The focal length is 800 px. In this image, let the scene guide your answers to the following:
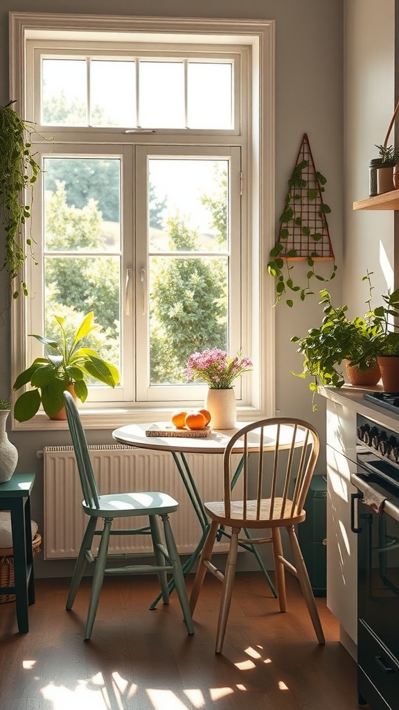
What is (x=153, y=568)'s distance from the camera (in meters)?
3.22

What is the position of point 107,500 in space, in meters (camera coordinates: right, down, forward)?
(-0.39, 0.61, 3.37)

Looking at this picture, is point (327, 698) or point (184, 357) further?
point (184, 357)

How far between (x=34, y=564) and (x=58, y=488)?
0.42 m

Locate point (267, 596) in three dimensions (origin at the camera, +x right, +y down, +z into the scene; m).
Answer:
(0.31, 1.11, 3.68)

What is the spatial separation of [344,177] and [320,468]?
4.84ft

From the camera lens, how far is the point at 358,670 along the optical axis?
8.55ft

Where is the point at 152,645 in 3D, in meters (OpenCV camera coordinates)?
(-0.18, 1.12, 3.09)

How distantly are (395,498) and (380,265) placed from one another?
4.84ft

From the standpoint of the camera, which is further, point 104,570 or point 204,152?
point 204,152

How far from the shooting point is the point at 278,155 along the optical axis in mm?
3977

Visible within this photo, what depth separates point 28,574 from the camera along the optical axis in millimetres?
3457

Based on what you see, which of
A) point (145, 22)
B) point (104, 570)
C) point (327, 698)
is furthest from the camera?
point (145, 22)

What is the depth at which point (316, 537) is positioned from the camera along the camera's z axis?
3.65 metres

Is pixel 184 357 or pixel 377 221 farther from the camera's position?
pixel 184 357

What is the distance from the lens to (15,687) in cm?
274

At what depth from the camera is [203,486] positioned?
12.9 ft

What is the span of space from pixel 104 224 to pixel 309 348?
1455mm

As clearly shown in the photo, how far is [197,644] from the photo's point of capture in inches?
122

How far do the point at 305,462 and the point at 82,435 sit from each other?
4.36ft

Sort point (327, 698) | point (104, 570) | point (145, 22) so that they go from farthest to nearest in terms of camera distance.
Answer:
point (145, 22), point (104, 570), point (327, 698)

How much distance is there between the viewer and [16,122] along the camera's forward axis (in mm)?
3717

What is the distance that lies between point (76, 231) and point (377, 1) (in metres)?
1.77
